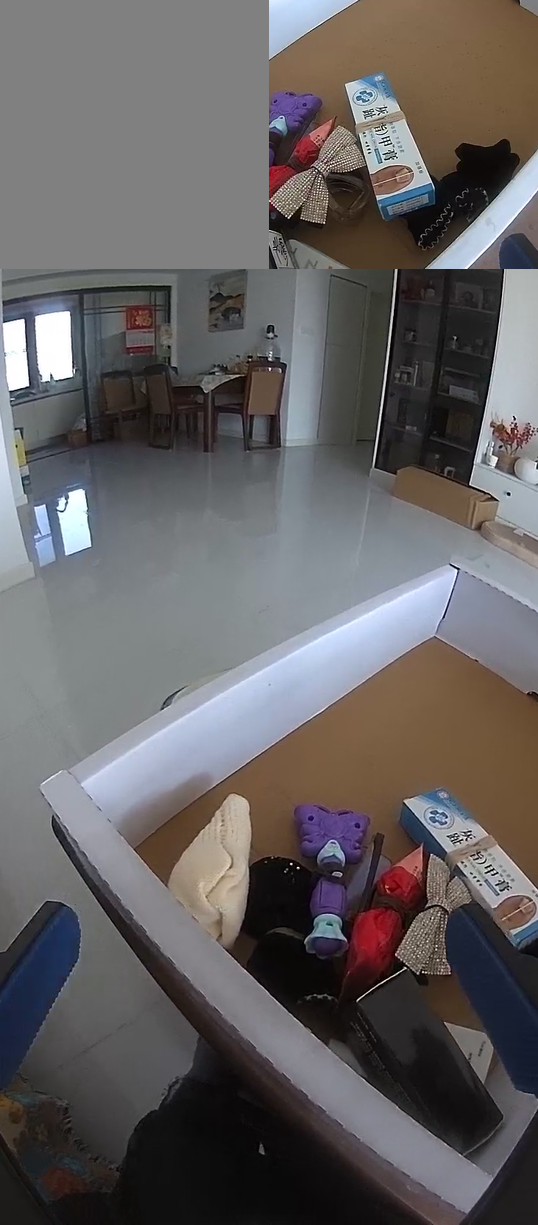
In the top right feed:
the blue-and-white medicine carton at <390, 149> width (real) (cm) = 3.9
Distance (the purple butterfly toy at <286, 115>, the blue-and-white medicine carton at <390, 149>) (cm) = 11.2
